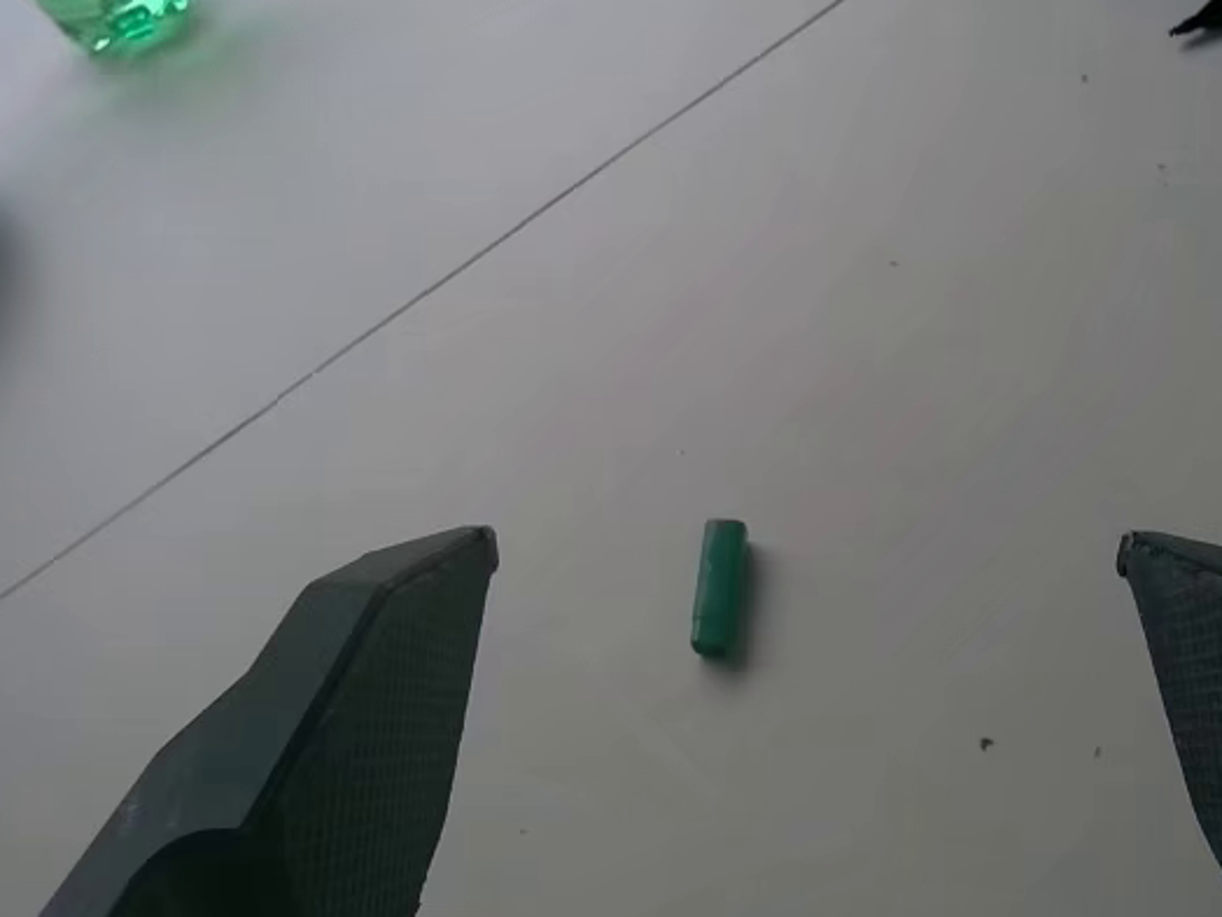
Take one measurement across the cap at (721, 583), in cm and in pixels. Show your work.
True span ≈ 3.2 cm
Opposite edges: (712, 659), (730, 520)
Apparent span = √((730 - 712)² + (659 - 520)²) = 140 px
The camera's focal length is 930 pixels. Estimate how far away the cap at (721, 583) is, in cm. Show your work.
Distance = focal length × true span / apparent span = 930 × 3.2 / 140 = 21.3 cm
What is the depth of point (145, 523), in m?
0.250
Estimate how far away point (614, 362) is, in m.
0.254
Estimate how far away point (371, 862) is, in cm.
7.0
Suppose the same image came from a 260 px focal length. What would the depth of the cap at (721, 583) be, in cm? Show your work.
Distance = focal length × true span / apparent span = 260 × 3.2 / 140 = 5.9 cm
